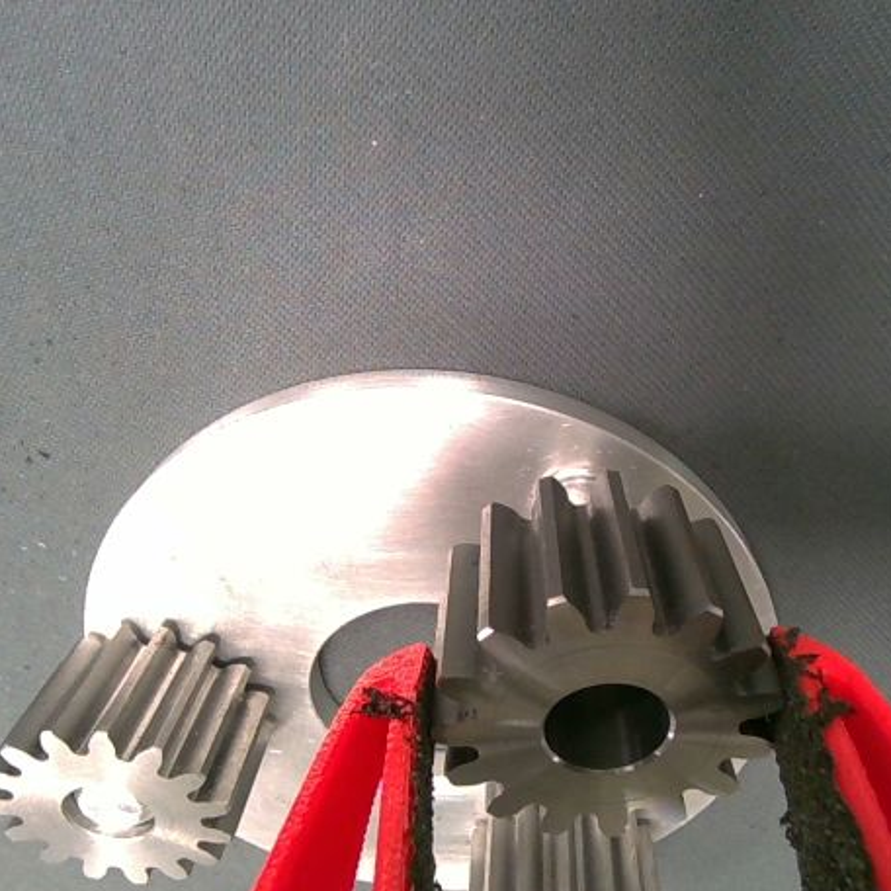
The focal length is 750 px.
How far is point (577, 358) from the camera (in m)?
0.123
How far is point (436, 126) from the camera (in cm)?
10.5
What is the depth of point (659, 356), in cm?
12.3
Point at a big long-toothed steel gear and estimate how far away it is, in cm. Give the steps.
Position in the image: (126, 766)
Endpoints: (41, 692), (234, 821)
Size in pixels = √((234 - 41)² + (821 - 692)²) = 232 px
Real size ≈ 4.0 cm
Distance = focal length × real size / size in pixels = 750 × 4.0 / 232 = 12.9 cm
